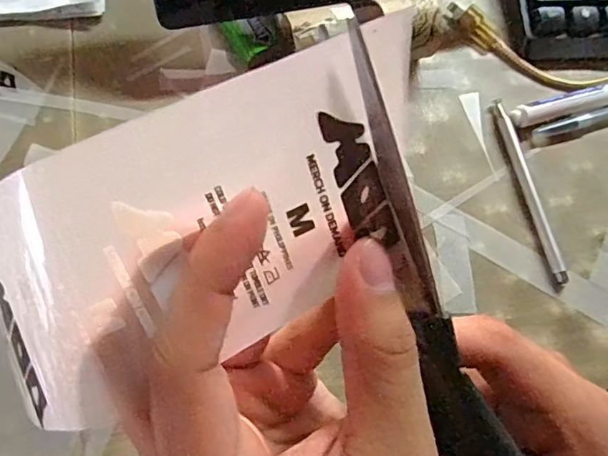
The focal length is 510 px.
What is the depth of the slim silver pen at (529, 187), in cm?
33.8
